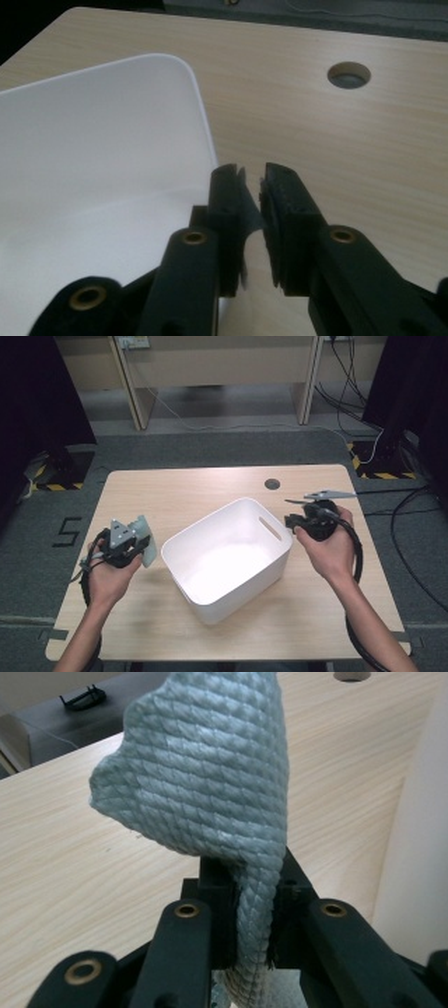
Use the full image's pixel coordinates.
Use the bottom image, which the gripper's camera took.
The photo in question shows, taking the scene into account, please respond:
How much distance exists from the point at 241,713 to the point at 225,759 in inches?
0.42

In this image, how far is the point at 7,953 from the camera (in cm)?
22.7

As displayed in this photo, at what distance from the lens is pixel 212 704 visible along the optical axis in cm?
6.7

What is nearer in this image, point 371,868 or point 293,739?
point 371,868

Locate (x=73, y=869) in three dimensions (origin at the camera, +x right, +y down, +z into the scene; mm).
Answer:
(-137, 27, 272)

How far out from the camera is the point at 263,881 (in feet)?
0.257

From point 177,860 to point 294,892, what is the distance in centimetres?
19.6

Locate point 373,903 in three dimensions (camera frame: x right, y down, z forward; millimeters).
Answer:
(107, 46, 221)

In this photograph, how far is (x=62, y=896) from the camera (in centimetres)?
25.5

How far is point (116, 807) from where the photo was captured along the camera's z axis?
0.265 feet

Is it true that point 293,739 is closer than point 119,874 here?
No

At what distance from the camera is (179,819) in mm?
77

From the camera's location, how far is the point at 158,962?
5.4 centimetres

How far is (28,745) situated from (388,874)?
6.493 feet

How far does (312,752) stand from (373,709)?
0.117 metres

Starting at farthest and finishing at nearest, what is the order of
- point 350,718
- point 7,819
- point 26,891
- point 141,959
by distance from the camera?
1. point 350,718
2. point 7,819
3. point 26,891
4. point 141,959

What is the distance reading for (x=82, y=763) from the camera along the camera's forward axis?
0.380m
